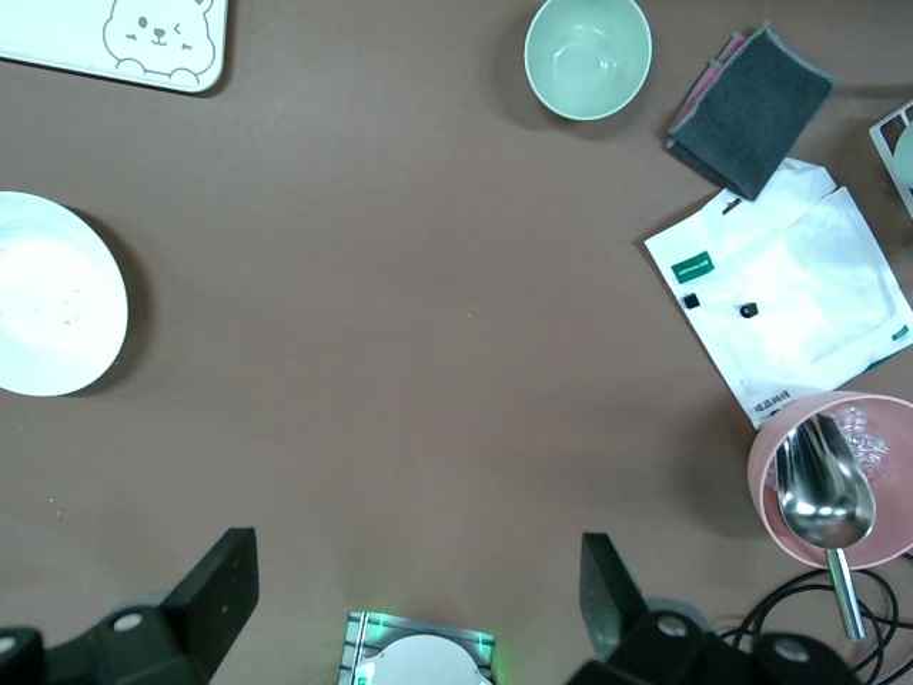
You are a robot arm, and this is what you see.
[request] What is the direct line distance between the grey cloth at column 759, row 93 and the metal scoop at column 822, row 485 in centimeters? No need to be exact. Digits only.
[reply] 42
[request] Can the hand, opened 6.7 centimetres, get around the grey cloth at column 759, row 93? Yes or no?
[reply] no
